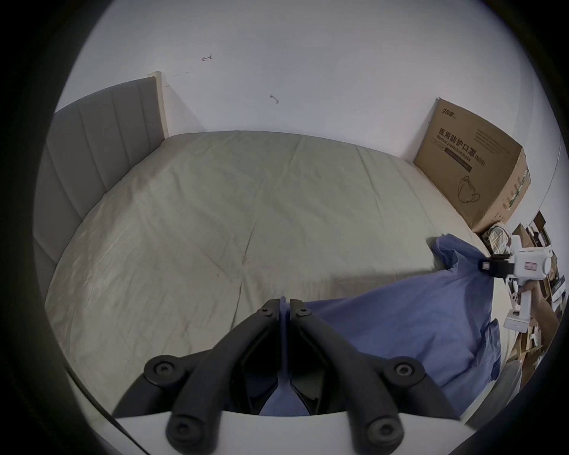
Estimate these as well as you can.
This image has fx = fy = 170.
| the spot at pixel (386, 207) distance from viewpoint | 414 mm |
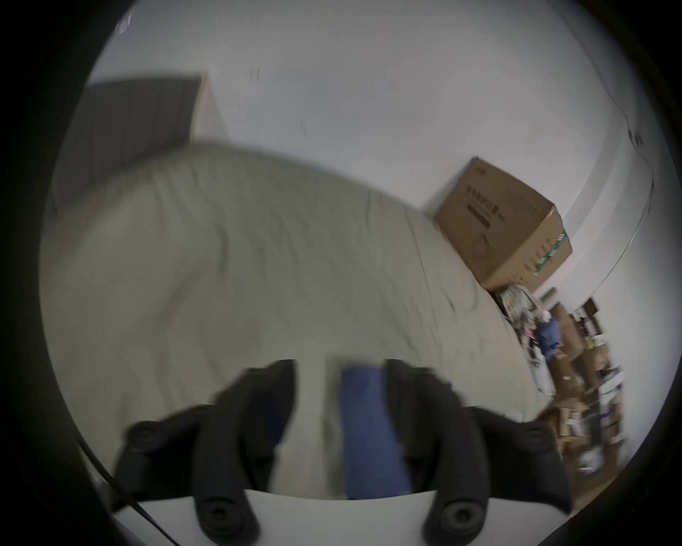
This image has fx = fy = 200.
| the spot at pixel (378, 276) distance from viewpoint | 432 mm |
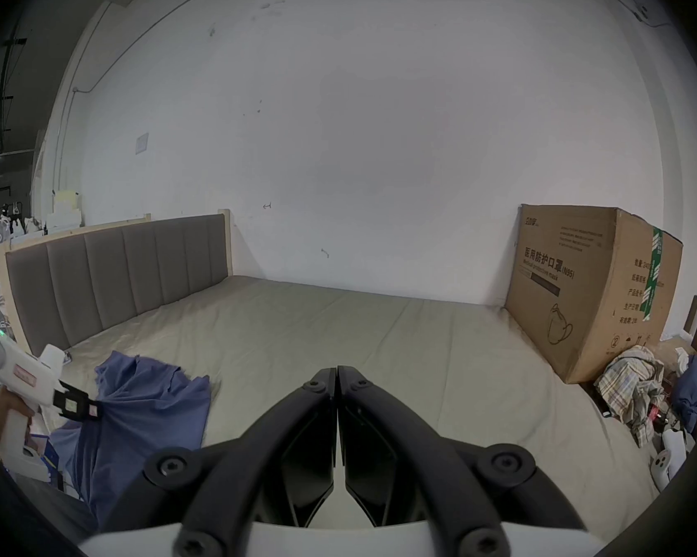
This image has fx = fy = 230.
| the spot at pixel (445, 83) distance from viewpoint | 776 mm |
